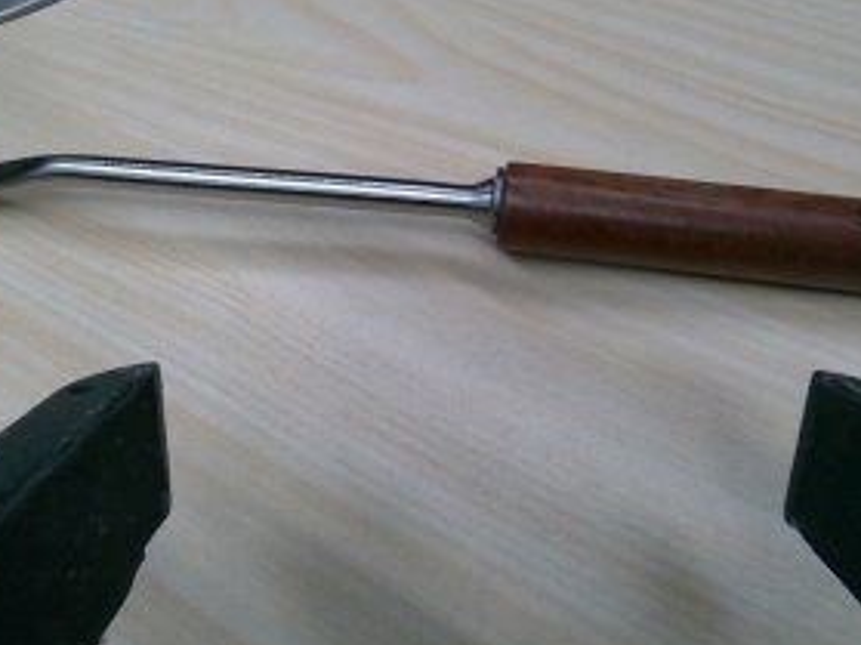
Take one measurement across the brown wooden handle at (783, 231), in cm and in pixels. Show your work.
Actual size ≈ 1.7 cm
Opposite edges: (778, 283), (787, 194)
Apparent size = √((787 − 778)² + (283 − 194)²) = 89 px
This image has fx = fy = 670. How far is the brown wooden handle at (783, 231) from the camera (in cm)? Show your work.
Depth = focal length × actual size / apparent size = 670 × 1.7 / 89 = 12.8 cm
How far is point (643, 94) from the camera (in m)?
0.171
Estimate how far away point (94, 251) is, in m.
0.151
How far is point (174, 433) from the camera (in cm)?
12.8
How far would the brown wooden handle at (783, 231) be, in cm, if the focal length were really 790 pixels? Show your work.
Depth = focal length × actual size / apparent size = 790 × 1.7 / 89 = 15.1 cm
